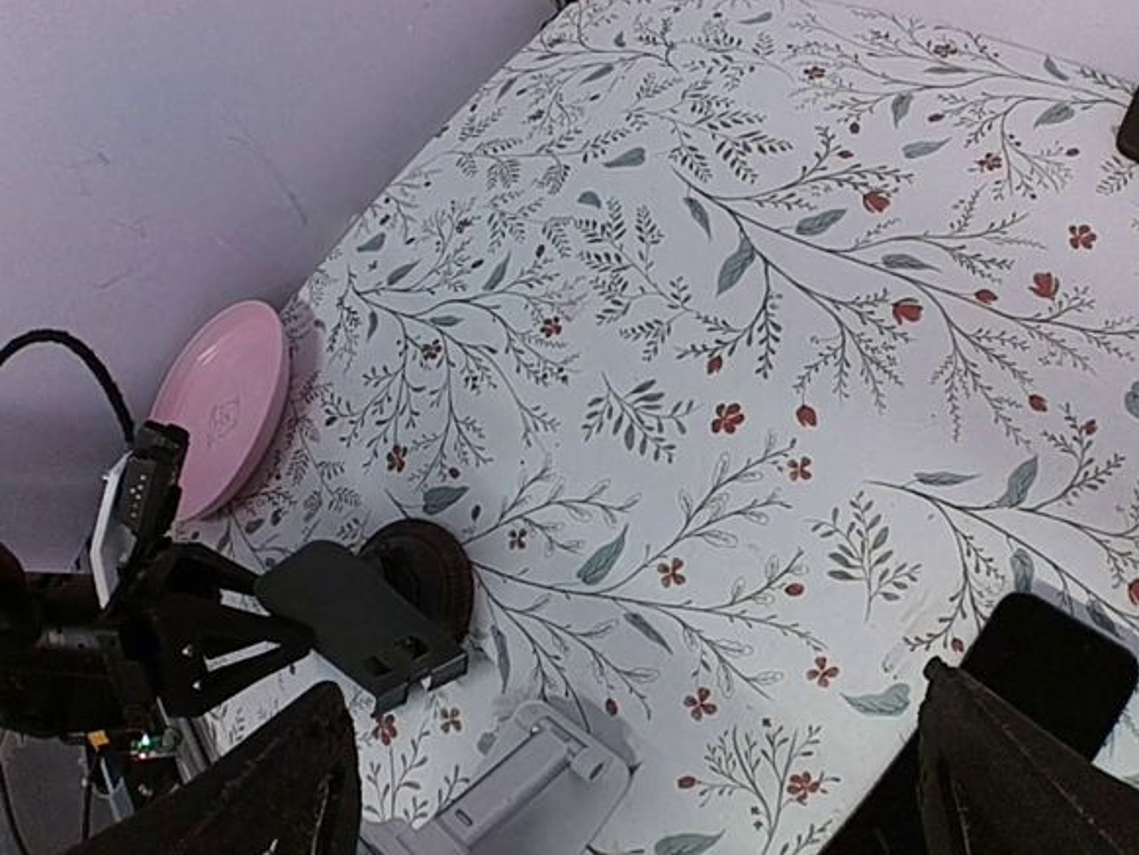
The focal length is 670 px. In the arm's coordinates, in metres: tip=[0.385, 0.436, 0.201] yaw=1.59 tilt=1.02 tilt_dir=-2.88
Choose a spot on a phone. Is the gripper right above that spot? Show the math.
Phone: pixel (1053, 668)
Spot straight below the gripper: (808, 720)
Error right in the picture ≈ 0.102 m
Error up in the picture ≈ 0.004 m
Picture right, in the arm's axes = (cos(yaw), sin(yaw)) = (cos(1.59), sin(1.59)) = (-0.019, 1.000)
Picture up, in the arm's axes = (-sin(yaw), cos(yaw)) = (-1.000, -0.019)
Move = error right × picture right + error up × picture up = 0.102 × (-0.019, 1.000) + 0.004 × (-1.000, -0.019) = (-0.006, 0.102) m
Goal = tip + move = (0.385, 0.436) + (-0.006, 0.102) = (0.379, 0.538) m
Distance to move = √((-0.006)² + 0.102²) = 0.102 m
Lined up (within 0.02 m)? 0.102 ≥ 0.02, so no
